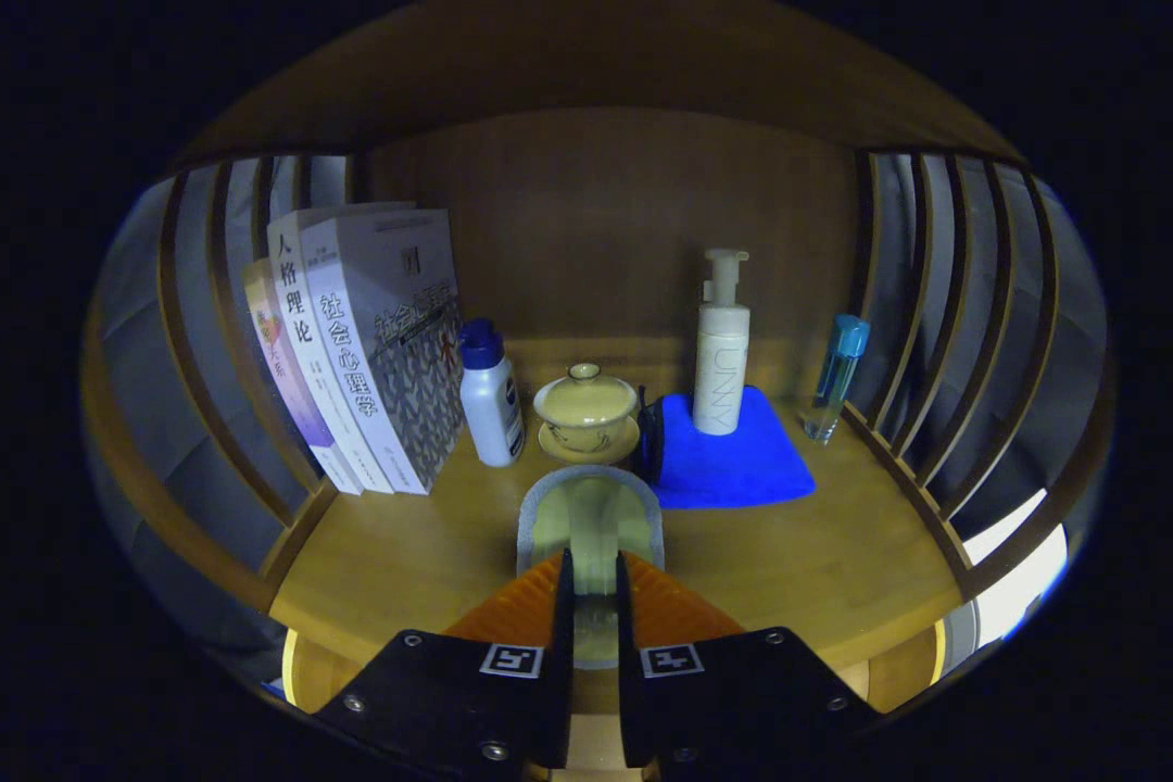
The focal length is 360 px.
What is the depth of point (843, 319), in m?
0.247
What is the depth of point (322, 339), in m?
0.176
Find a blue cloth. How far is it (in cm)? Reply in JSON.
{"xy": [731, 462], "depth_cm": 26.7}
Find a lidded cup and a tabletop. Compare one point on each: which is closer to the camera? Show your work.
Lidded cup: pixel (585, 411), depth ≈ 26.2 cm
Tabletop: pixel (410, 554), depth ≈ 21.2 cm
Compare the depths: 21.2 < 26.2
Closer: tabletop
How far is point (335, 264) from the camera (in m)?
0.150
